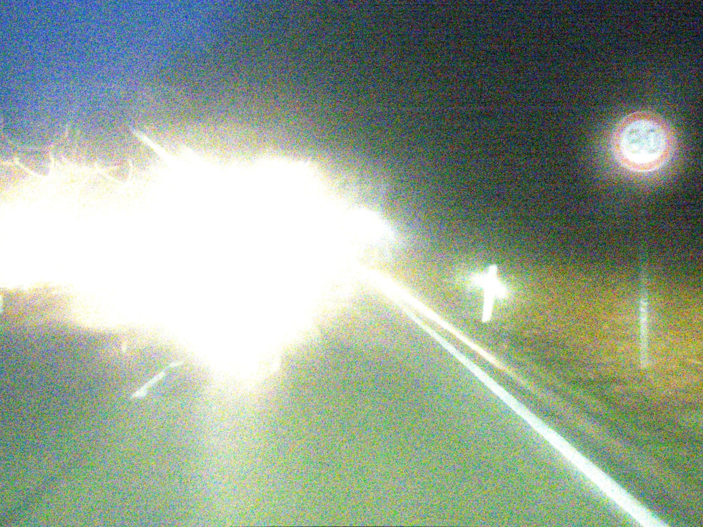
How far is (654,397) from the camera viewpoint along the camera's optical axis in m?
13.0

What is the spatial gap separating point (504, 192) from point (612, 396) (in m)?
2.60

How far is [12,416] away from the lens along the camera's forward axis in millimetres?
12555

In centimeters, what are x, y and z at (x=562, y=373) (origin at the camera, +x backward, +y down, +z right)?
(-1507, 110, 211)

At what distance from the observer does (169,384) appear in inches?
617

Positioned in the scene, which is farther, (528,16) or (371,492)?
(528,16)

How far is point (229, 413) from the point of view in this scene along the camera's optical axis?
42.9 ft

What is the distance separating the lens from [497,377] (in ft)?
54.0

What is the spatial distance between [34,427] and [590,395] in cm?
481

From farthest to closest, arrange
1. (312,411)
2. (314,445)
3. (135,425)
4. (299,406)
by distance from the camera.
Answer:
1. (299,406)
2. (312,411)
3. (135,425)
4. (314,445)

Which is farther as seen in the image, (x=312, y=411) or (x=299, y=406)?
(x=299, y=406)

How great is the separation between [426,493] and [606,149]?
6901mm

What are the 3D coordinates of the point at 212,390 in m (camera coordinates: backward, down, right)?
(-14.84, 1.24, -1.37)

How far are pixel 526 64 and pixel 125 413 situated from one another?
5.29 m

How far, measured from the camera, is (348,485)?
9217 mm

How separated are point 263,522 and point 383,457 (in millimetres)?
2460

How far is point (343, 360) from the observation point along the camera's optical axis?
1880 centimetres

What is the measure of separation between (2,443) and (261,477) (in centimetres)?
243

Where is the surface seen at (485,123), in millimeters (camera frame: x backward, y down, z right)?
(-14907, -1381, 1326)

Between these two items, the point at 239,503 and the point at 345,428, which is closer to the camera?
the point at 239,503

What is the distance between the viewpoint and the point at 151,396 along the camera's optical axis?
14.3 m

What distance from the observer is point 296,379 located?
16283mm

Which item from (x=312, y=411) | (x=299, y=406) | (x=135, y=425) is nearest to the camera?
(x=135, y=425)
